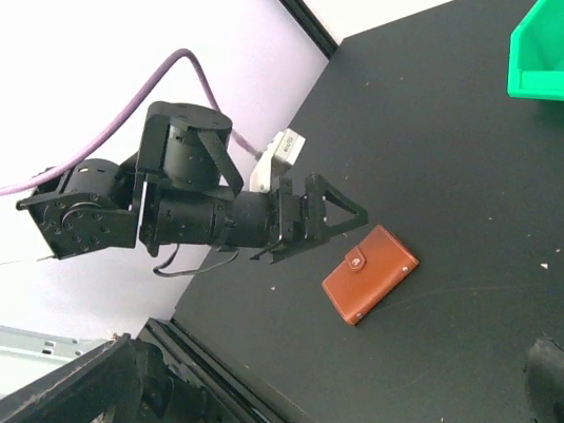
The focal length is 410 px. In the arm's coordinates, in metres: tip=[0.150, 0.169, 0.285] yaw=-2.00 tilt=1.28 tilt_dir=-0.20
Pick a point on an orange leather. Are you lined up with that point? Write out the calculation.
Orange leather: at (377, 263)
Where the gripper would land if it went straight down: below the image
Gap right in the image ≈ -0.134 m
Gap up in the image ≈ 0.248 m
Image right, in the arm's axes = (cos(yaw), sin(yaw)) = (cos(-2.00), sin(-2.00)) = (-0.416, -0.909)
Image up, in the arm's axes = (-sin(yaw), cos(yaw)) = (0.909, -0.416)
Move = gap right · image right + gap up · image up = -0.134 · (-0.416, -0.909) + 0.248 · (0.909, -0.416) = (0.281, 0.019) m
Target = tip + move = (0.150, 0.169) + (0.281, 0.019) = (0.431, 0.188) m
Length of the move = √(0.281² + 0.019²) = 0.282 m
Lined up (within 0.02 m)? 0.282 ≥ 0.02, so no
